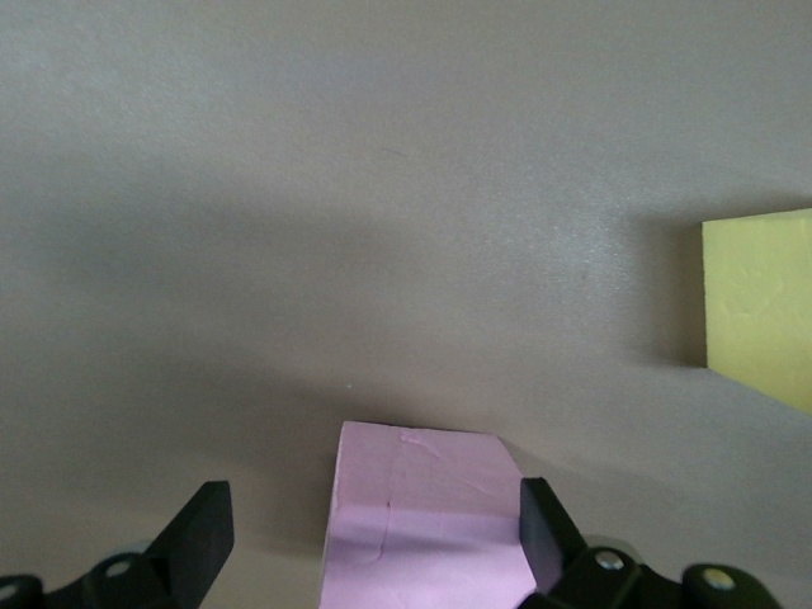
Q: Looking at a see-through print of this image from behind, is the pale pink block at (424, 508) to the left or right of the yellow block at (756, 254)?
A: right
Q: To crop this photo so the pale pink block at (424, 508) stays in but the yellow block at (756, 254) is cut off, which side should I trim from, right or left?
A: right
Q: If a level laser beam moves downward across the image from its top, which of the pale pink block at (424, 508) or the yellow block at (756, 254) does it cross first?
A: the yellow block
